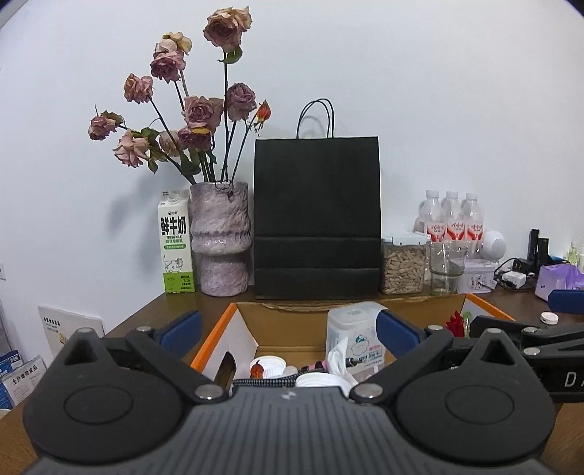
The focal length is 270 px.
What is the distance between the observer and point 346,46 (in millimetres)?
572

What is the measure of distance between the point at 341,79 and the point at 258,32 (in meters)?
0.272

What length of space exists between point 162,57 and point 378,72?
1.700ft

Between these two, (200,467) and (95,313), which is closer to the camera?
(200,467)

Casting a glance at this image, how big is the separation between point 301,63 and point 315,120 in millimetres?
168

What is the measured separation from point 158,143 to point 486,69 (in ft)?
3.133

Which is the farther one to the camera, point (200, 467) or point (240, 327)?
point (240, 327)

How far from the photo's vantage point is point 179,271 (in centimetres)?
59.0

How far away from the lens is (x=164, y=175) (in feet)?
2.166

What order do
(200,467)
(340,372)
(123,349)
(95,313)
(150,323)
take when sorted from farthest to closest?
(95,313) → (150,323) → (340,372) → (123,349) → (200,467)

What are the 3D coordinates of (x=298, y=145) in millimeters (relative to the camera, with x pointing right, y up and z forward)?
(18, 201, 531)

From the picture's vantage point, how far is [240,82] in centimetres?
60.7

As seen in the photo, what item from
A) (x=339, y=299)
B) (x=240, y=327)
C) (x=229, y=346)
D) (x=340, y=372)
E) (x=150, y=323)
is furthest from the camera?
(x=339, y=299)

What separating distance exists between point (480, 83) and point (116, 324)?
1.372m

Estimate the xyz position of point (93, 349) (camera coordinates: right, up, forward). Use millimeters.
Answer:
(-65, -35, 68)

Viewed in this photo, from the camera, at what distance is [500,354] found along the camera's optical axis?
0.228ft

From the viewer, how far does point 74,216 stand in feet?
2.298

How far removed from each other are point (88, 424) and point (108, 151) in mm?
867

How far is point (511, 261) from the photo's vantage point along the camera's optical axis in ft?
2.027

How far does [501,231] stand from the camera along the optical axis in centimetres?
61.7

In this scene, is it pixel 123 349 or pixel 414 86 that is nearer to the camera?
pixel 123 349

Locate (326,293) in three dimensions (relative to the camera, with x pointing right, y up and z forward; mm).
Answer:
(76, -100, 551)

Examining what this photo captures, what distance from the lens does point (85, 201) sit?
27.15 inches
